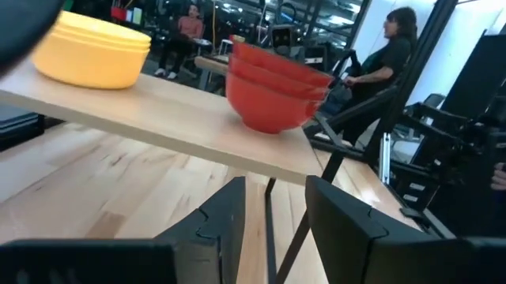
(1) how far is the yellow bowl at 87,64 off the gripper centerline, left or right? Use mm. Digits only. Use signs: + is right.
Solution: -171
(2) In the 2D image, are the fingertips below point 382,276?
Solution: no
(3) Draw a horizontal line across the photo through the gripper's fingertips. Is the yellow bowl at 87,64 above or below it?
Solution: above
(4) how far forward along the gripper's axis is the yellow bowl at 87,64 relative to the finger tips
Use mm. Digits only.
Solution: 158
